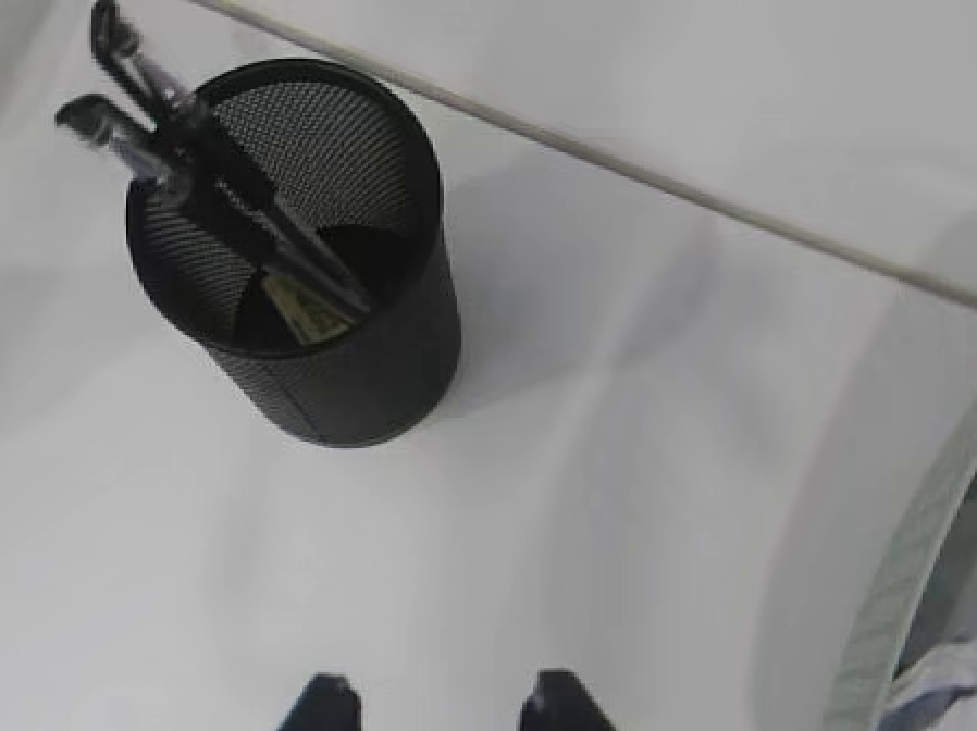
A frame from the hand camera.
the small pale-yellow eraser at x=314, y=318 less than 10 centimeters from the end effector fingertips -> No
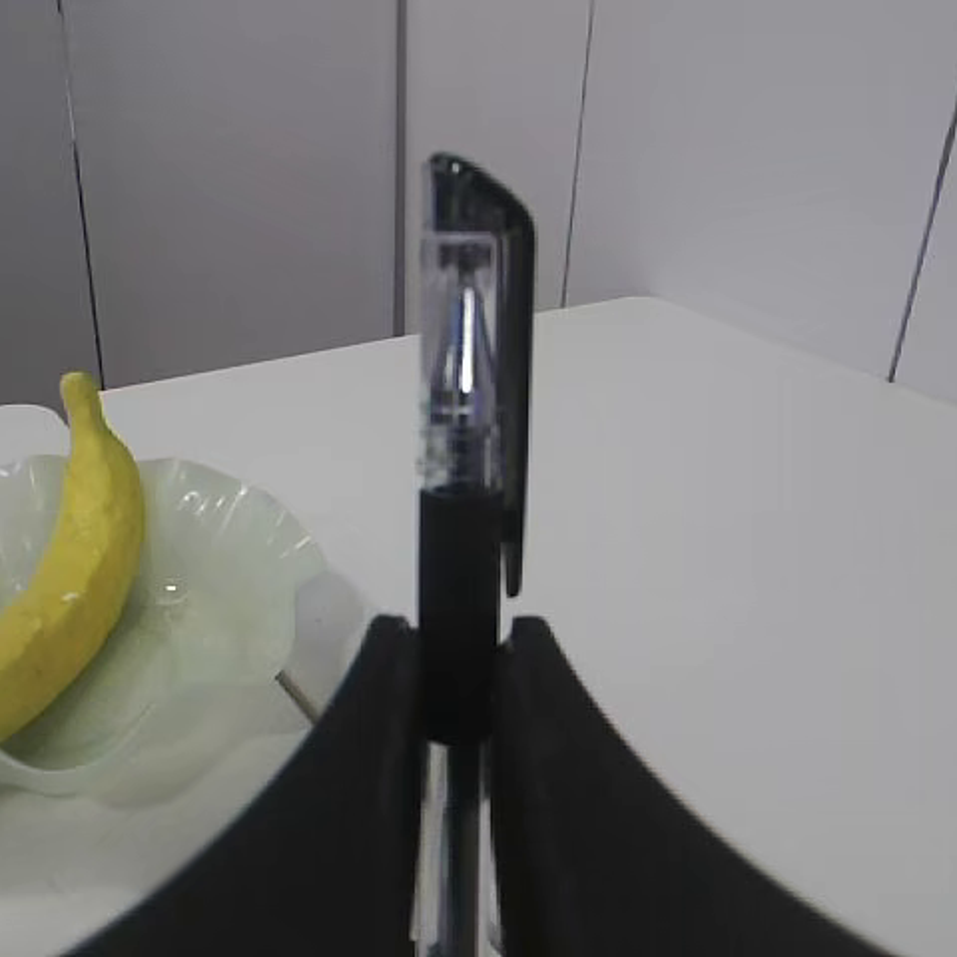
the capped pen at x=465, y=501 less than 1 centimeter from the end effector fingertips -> No
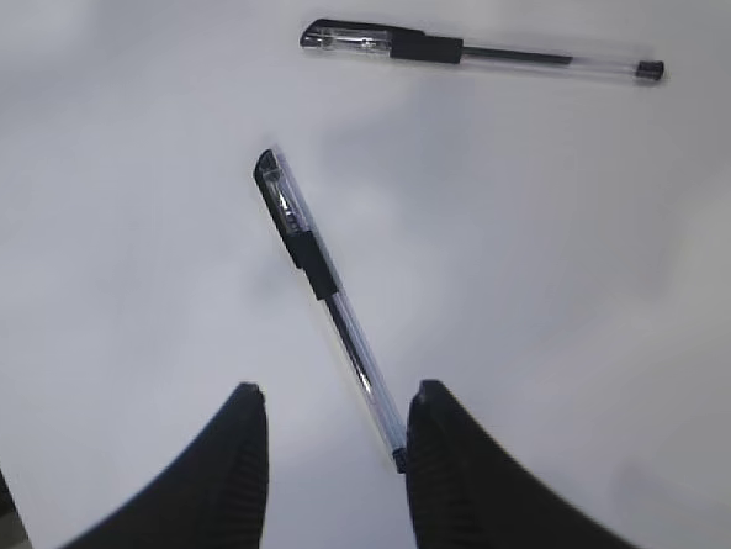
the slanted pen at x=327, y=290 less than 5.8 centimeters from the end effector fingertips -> No
